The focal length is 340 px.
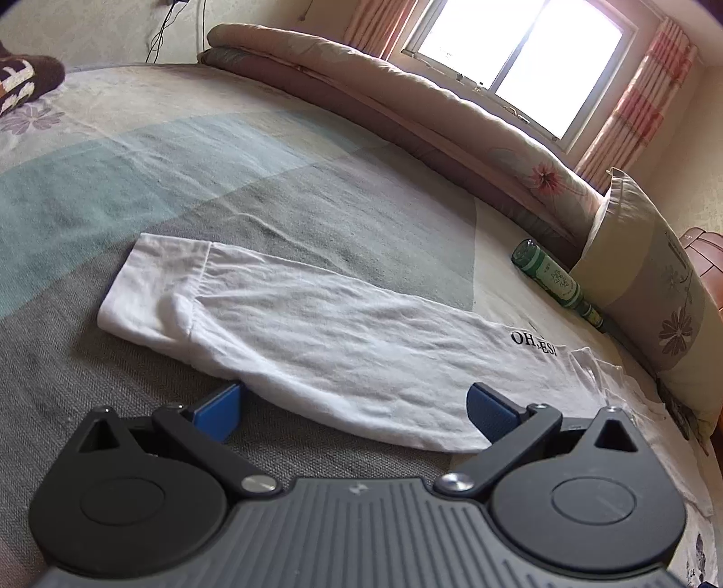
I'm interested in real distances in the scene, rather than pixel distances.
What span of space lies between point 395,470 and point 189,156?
0.327 metres

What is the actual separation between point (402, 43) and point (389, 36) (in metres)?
0.205

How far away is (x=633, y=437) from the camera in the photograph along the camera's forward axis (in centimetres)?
6.2

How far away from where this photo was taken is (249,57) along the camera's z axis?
734mm

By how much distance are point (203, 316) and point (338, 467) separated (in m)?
0.101

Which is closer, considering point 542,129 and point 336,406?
point 336,406

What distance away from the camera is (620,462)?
0.053 metres

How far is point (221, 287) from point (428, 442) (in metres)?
0.146

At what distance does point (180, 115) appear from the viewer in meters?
0.361

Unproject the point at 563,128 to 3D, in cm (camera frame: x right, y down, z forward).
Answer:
(155.5, -133.3, 193.3)

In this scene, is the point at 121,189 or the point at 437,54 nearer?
the point at 121,189

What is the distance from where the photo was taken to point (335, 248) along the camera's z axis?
0.895ft

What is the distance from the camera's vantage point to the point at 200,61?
2.569ft

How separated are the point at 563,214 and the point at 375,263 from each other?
62.6 centimetres

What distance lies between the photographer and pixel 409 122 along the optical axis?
2.349 feet

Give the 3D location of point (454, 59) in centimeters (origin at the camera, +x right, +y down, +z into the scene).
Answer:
(72.1, -182.7, 194.9)

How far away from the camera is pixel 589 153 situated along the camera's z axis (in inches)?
69.41

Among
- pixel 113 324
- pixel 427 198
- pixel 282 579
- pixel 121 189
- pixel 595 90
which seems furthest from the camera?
pixel 595 90

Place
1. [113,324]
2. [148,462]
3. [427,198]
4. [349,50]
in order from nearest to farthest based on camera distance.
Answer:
[148,462]
[113,324]
[427,198]
[349,50]

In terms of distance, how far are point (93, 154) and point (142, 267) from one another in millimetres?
182

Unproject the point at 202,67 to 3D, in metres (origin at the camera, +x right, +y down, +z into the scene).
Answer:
(-0.443, -0.676, 0.706)

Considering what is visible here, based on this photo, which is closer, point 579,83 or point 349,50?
point 349,50

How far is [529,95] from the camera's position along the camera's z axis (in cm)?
190.8
